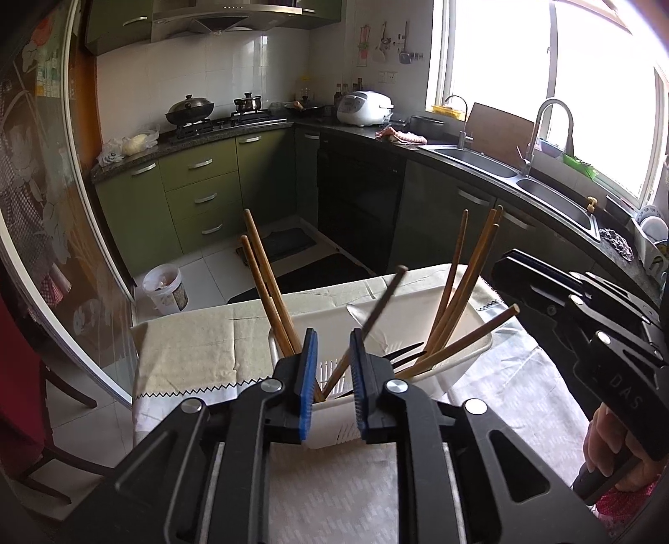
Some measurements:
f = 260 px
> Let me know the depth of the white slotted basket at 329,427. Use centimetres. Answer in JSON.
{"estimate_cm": 15.7}
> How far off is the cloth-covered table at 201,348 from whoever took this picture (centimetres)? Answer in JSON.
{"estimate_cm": 30.9}
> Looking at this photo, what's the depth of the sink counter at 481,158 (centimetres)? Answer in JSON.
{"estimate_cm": 100.2}
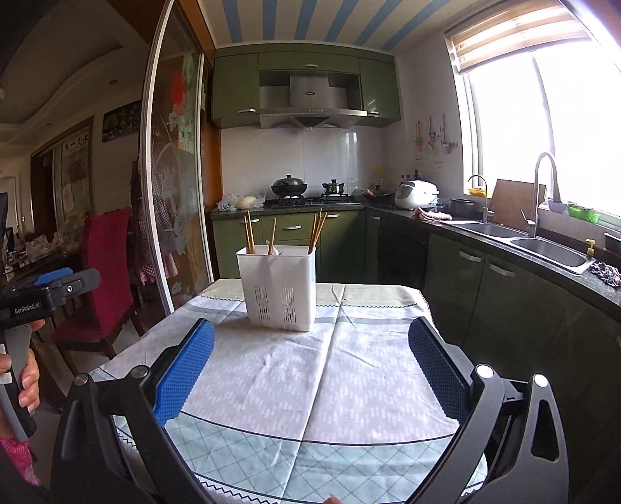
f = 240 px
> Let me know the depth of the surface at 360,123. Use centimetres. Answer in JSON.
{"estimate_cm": 213.4}
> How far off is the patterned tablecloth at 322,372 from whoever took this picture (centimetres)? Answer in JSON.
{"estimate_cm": 34.0}
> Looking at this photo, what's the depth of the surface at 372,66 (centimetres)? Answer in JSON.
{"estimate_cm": 171.1}
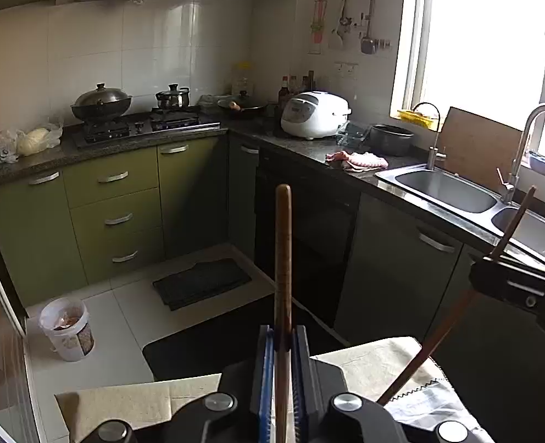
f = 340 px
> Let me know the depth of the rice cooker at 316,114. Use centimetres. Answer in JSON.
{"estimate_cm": 146.7}
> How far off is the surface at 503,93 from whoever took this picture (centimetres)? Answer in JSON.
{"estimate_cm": 116.1}
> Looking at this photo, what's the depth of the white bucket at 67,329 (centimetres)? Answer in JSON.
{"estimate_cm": 115.5}
